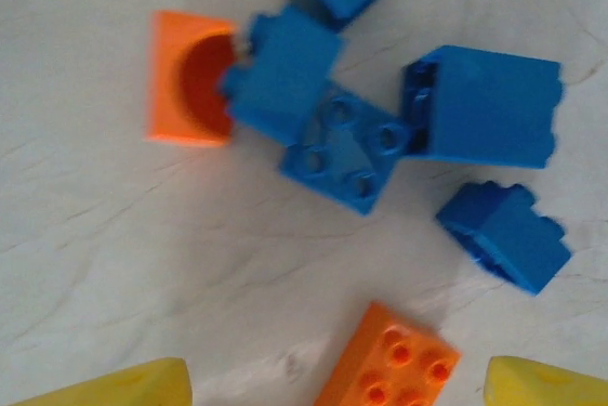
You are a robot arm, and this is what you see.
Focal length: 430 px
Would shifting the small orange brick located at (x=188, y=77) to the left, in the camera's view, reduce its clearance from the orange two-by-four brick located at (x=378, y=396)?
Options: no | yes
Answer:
no
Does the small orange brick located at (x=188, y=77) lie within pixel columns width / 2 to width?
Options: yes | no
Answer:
no
